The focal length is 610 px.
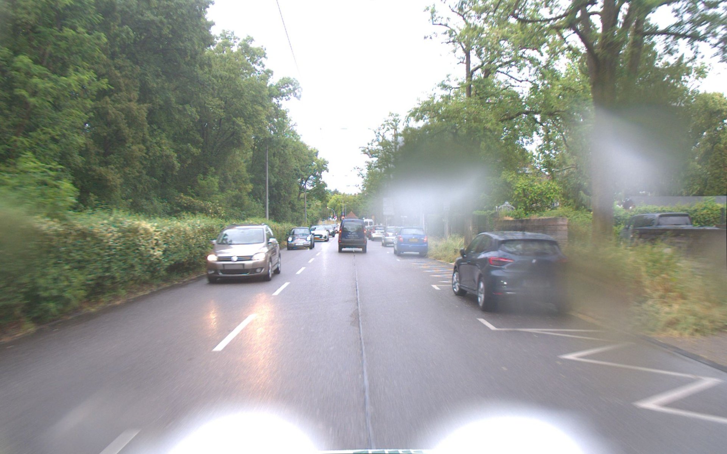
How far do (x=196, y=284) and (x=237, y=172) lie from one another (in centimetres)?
5087

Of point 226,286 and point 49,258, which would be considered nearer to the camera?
point 49,258

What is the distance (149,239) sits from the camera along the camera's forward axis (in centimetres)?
1437

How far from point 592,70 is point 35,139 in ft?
67.9

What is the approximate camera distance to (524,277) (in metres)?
10.9

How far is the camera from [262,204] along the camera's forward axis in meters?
74.1

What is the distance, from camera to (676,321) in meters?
8.98

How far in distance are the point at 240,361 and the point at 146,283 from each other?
9880 mm

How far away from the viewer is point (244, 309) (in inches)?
441

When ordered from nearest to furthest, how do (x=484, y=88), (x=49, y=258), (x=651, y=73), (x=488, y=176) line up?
(x=49, y=258), (x=651, y=73), (x=484, y=88), (x=488, y=176)

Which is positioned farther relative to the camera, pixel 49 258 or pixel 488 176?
pixel 488 176

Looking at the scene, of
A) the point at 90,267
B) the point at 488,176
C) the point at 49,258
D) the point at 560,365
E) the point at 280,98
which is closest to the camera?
the point at 560,365

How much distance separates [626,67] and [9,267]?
37.9 ft

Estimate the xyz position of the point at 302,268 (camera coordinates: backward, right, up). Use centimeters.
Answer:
(-2182, -238, -154)

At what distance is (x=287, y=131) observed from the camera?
7830 cm

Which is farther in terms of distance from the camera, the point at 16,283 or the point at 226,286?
the point at 226,286

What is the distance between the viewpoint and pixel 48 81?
70.7 feet

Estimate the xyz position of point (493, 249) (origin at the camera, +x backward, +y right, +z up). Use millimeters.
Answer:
(-11191, 2275, -463)

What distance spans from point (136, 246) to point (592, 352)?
32.7 feet

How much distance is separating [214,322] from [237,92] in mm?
43460

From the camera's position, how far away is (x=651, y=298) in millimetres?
9709

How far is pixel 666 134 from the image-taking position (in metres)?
41.3

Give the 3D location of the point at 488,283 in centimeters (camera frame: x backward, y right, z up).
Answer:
(-1125, 220, -106)
